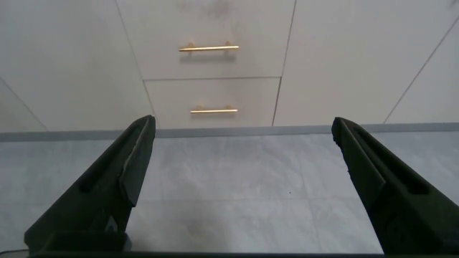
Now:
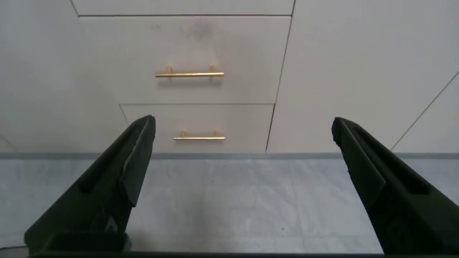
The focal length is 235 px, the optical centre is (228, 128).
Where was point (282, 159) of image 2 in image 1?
[286, 135]
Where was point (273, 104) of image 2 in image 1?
[280, 77]
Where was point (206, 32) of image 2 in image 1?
[224, 10]
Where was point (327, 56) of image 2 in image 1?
[327, 31]
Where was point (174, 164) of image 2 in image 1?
[188, 141]
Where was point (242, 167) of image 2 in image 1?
[251, 142]
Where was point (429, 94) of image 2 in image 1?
[416, 66]
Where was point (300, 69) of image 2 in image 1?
[304, 43]
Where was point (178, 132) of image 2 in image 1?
[194, 107]
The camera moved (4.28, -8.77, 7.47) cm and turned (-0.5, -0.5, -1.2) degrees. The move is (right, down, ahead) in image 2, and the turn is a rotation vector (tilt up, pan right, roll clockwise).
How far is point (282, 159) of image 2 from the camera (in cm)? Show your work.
In image 1: (286, 135)
Lens distortion: small
Corrected for the turn = (286, 135) rotated by (0.5, 0.5, 1.2) degrees = (288, 134)
Parallax in y = 134 − 159 = -25 px
Pixels from centre = 134 − 128 = 6 px
Depth = (focal length × move down − pixels from centre × move ahead) / parallax = (235 × (-8.77) − 6 × 7.47) / (-25) = (-2060.95 − 44.82) / (-25) = -2105.77 / (-25) = 84.2 cm
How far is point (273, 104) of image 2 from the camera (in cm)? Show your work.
In image 1: (280, 77)
Lens distortion: small
Corrected for the turn = (280, 77) rotated by (0.5, 0.5, 1.2) degrees = (283, 76)
Parallax in y = 76 − 104 = -28 px
Pixels from centre = 76 − 128 = -52 px
Depth = (focal length × move down − pixels from centre × move ahead) / parallax = (235 × (-8.77) − (-52) × 7.47) / (-28) = (-2060.95 − (-388.44)) / (-28) = -1672.51 / (-28) = 59.7 cm
